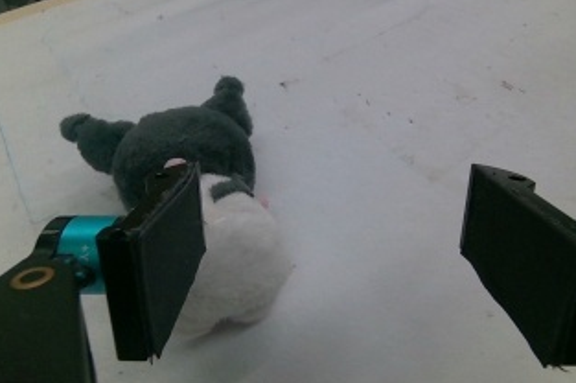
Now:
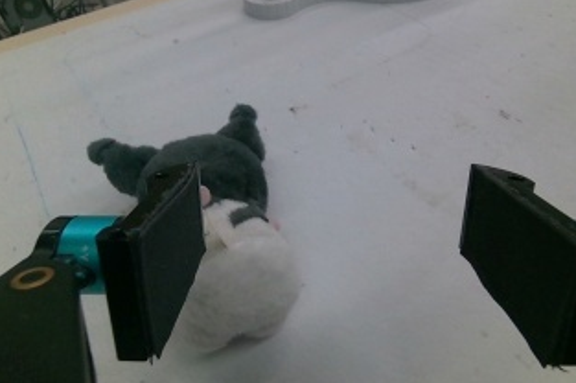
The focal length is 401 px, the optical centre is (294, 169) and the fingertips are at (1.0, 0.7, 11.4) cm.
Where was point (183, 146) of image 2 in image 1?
[161, 118]
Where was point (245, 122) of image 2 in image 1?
[231, 95]
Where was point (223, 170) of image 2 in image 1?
[204, 142]
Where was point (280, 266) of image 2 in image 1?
[267, 244]
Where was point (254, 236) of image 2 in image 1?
[238, 212]
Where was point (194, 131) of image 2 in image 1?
[176, 105]
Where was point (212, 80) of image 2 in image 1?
[198, 55]
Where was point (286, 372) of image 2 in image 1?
[276, 360]
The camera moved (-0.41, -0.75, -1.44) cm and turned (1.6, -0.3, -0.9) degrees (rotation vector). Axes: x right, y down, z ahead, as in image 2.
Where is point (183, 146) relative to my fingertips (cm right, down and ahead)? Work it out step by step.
Match in image 1: (161, 118)
Lens distortion: small
With the camera's turn undone = (161, 118) rotated by (-1.6, 0.3, 0.9) degrees = (164, 127)
Parallax in x = 164 - 183 = -19 px
Pixels from centre = 164 - 294 = -130 px
Depth = (focal length * move right - pixels from centre * move ahead) / parallax = (401 * (-0.41) - (-130) * (-1.44)) / (-19) = (-164.41 - 187.2) / (-19) = -351.61 / (-19) = 18.5 cm
Right of the camera = (x - centre x) * depth / focal length = (183 - 294) * 18.5 / 401 = -5.1 cm
Down from the camera = (y - centre y) * depth / focal length = (146 - 169) * 18.5 / 401 = -1.1 cm
From the fingertips = (right, down, depth) - fingertips = (-5.1, -1.1, 18.5) - (1.0, 0.7, 11.4) = (-6.1, -1.8, 7.1) cm
If I closed now, would that point be between the fingertips? no
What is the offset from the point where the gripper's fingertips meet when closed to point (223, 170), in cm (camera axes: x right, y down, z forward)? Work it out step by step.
Match in image 1: (204, 142)
Lens distortion: small
With the camera's turn undone = (204, 142) rotated by (-1.6, 0.3, 0.9) degrees = (207, 152)
Parallax in y = 152 - 170 = -18 px
Pixels from centre = 152 - 169 = -17 px
Depth = (focal length * move down - pixels from centre * move ahead) / parallax = (401 * (-0.75) - (-17) * (-1.44)) / (-18) = (-300.75 - 24.48) / (-18) = -325.23 / (-18) = 18.1 cm
Right of the camera = (x - centre x) * depth / focal length = (223 - 294) * 18.1 / 401 = -3.2 cm
Down from the camera = (y - centre y) * depth / focal length = (170 - 169) * 18.1 / 401 = 0.0 cm
From the fingertips = (right, down, depth) - fingertips = (-3.2, 0.0, 18.1) - (1.0, 0.7, 11.4) = (-4.2, -0.7, 6.7) cm
If I closed now, would that point be between the fingertips? no
